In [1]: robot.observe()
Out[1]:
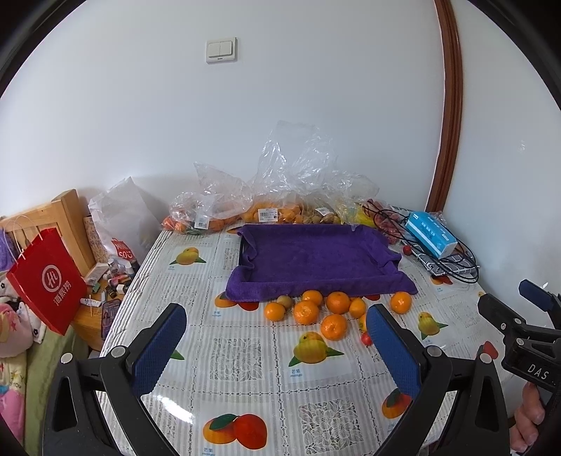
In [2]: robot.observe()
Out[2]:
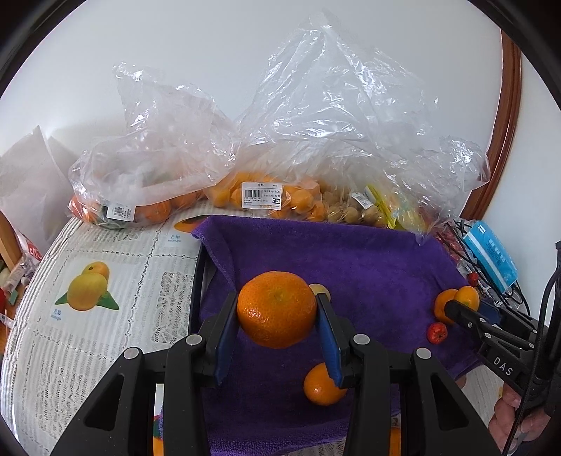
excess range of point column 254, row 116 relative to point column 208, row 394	6.3 centimetres
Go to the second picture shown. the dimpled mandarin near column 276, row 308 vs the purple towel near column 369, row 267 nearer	the dimpled mandarin
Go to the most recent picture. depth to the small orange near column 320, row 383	11.8 centimetres
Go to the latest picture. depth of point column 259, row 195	28.7 centimetres
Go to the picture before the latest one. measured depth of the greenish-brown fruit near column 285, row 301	36.7 centimetres
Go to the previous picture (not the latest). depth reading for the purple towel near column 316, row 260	48.2 centimetres
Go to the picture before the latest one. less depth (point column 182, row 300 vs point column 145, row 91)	point column 182, row 300
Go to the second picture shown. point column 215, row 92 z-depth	28.6 centimetres
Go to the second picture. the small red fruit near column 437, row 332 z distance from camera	16.7 centimetres
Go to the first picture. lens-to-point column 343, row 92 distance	51.0 centimetres
